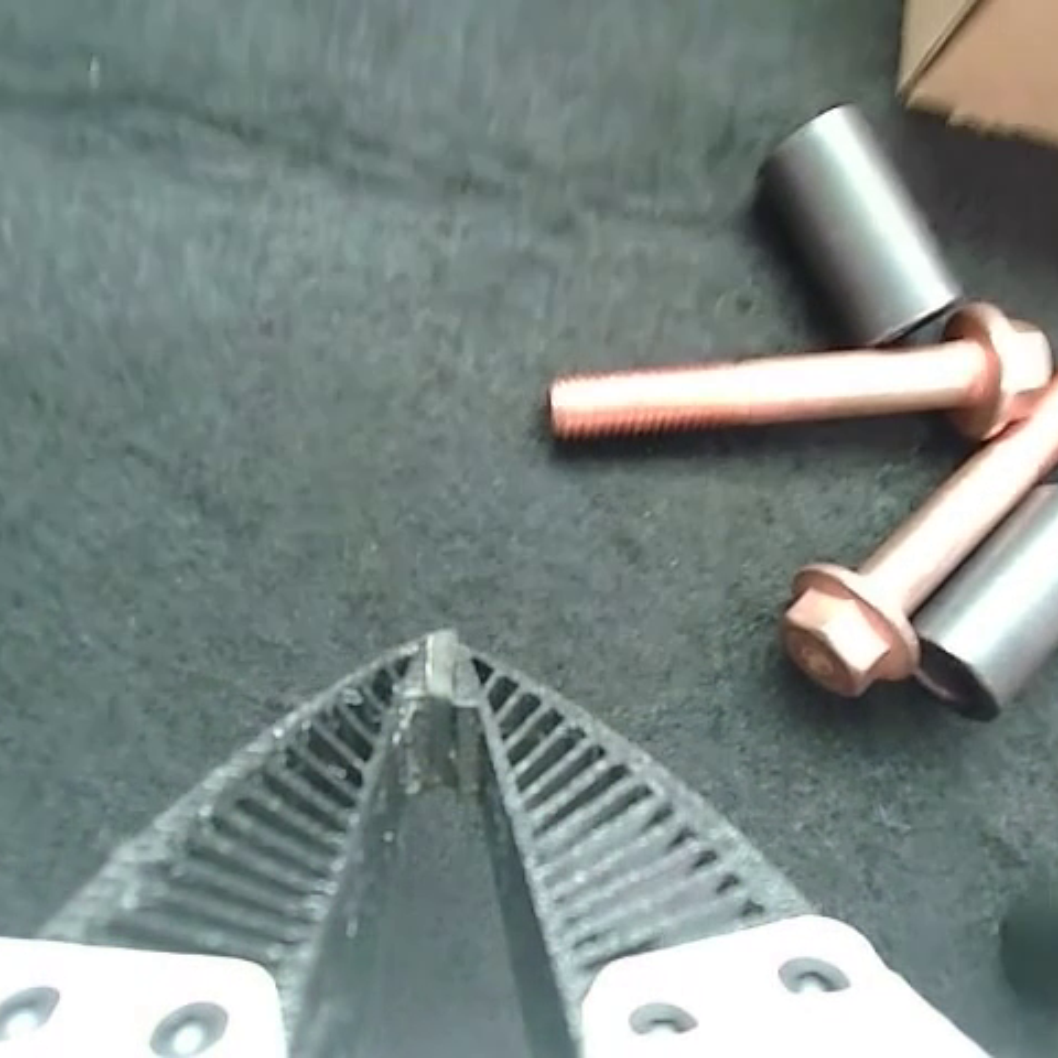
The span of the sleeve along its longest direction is 3.6 cm.
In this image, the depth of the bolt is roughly 15.1 cm.
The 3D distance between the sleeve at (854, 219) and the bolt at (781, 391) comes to 2.9 cm.
